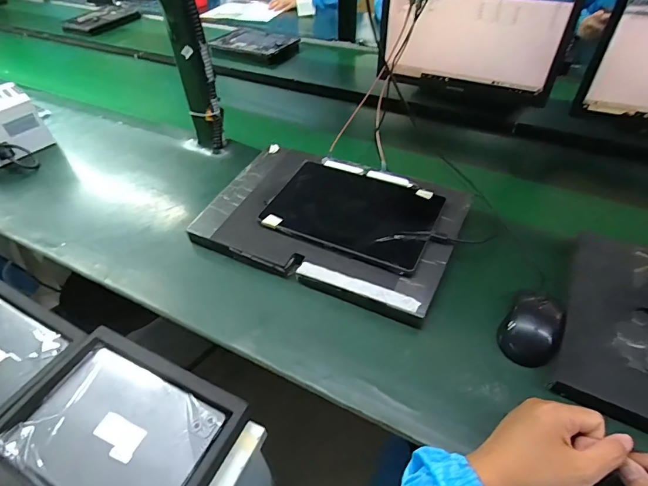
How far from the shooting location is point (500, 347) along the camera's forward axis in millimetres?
498

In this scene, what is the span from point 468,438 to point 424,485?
95 mm

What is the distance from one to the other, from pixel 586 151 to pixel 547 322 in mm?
533

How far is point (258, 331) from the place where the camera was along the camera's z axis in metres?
0.520

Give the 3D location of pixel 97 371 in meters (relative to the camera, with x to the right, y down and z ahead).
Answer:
(-0.339, 0.192, 0.594)

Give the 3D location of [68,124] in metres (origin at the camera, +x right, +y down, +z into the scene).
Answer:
(-0.585, -0.273, 0.910)

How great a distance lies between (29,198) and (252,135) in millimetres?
592

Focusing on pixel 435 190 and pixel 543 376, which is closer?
pixel 543 376

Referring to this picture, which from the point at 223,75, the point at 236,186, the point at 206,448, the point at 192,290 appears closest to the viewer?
the point at 206,448

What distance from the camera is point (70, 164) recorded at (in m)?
0.859

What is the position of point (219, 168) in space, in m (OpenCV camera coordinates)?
(-0.206, -0.147, 0.781)

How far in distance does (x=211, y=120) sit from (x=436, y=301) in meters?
0.540

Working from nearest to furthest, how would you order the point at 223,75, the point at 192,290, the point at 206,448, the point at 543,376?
1. the point at 543,376
2. the point at 206,448
3. the point at 192,290
4. the point at 223,75

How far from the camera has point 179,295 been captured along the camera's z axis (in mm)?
575

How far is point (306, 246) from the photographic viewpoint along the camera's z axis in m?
0.584

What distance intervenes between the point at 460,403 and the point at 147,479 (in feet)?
1.304

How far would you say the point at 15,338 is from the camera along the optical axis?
65.1 centimetres

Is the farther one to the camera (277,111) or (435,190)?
(277,111)

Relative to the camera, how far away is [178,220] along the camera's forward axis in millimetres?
668

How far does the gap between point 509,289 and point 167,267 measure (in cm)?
50.0

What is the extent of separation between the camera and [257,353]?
504 mm

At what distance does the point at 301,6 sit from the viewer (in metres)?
1.403
